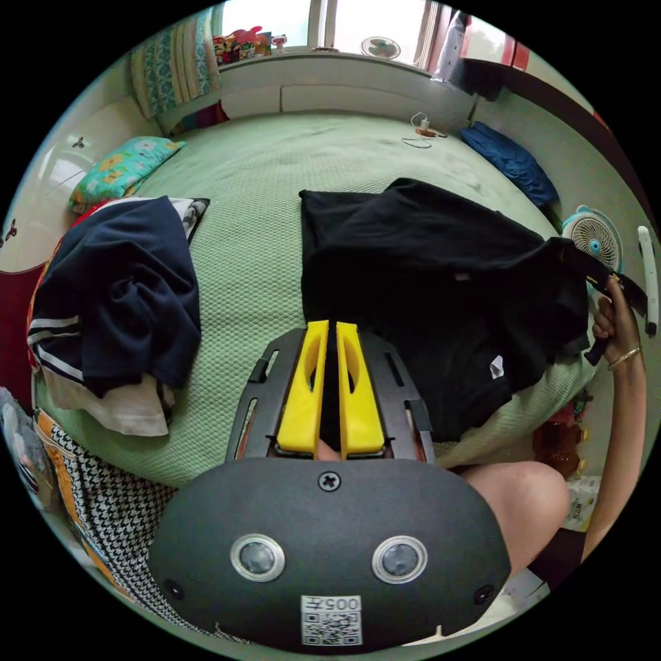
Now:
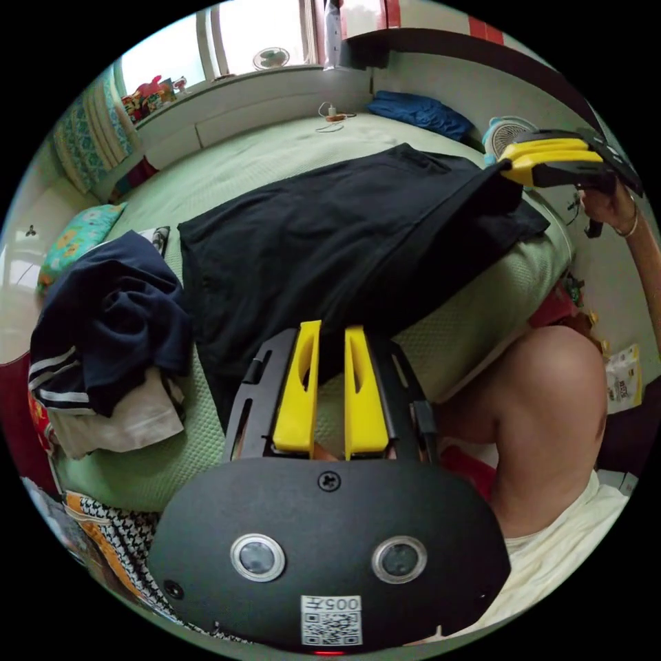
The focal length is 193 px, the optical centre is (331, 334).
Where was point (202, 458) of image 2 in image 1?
[179, 461]
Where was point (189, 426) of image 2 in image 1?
[173, 431]
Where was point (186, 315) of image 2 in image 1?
[194, 328]
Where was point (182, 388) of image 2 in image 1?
[175, 395]
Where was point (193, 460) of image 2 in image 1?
[170, 459]
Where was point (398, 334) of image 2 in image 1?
hidden
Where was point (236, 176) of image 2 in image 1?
[299, 164]
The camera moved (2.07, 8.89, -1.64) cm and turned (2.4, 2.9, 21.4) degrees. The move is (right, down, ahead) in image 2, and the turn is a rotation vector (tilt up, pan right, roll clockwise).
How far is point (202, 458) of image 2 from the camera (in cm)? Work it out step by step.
In image 1: (179, 461)
Lens distortion: too large to triangulate
Estimated depth ≈ 16.8 cm
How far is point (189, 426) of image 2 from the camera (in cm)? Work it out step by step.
In image 1: (173, 431)
Lens distortion: too large to triangulate
Estimated depth ≈ 18.1 cm
